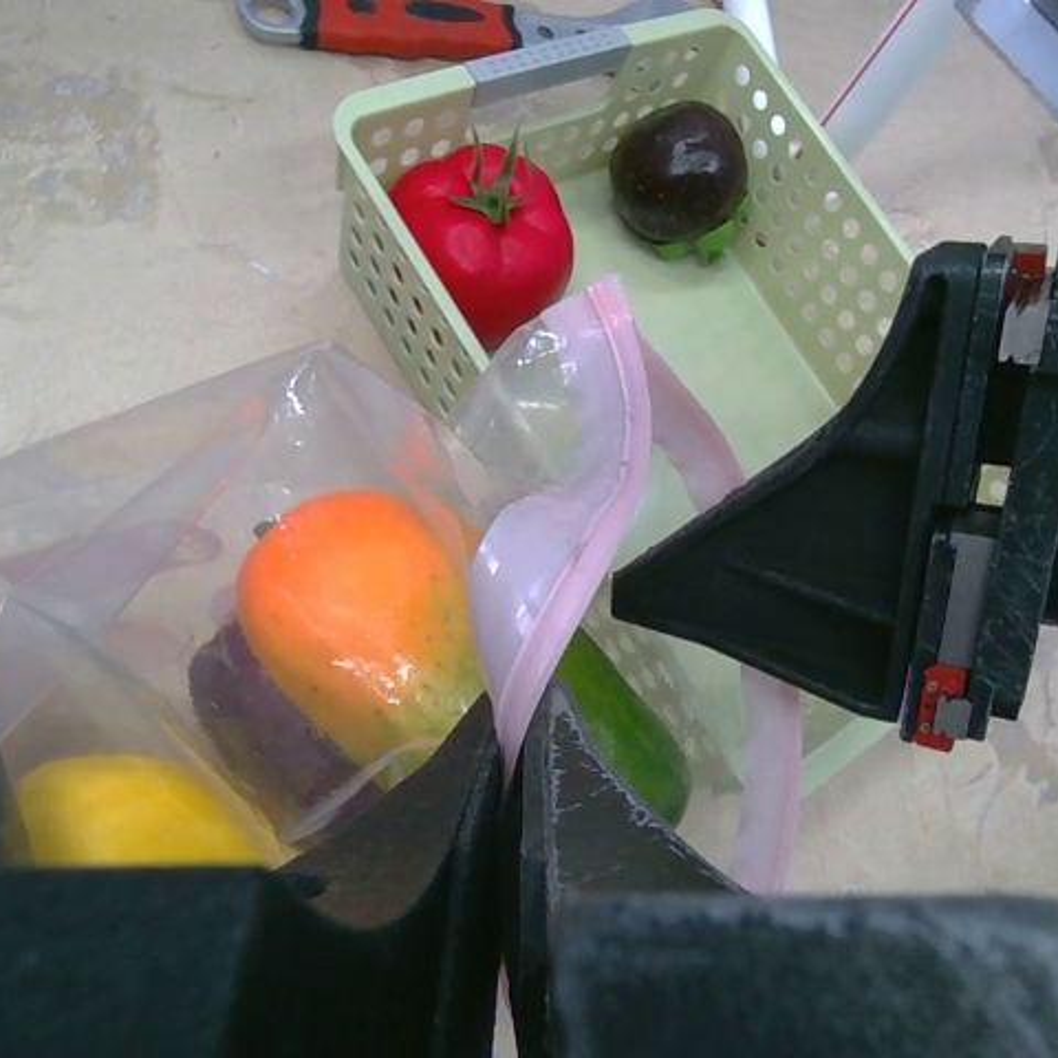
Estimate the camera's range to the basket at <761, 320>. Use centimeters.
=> 48.0
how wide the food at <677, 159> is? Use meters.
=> 0.062
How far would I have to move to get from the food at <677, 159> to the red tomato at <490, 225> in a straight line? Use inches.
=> 4.4
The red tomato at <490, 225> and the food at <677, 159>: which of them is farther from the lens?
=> food
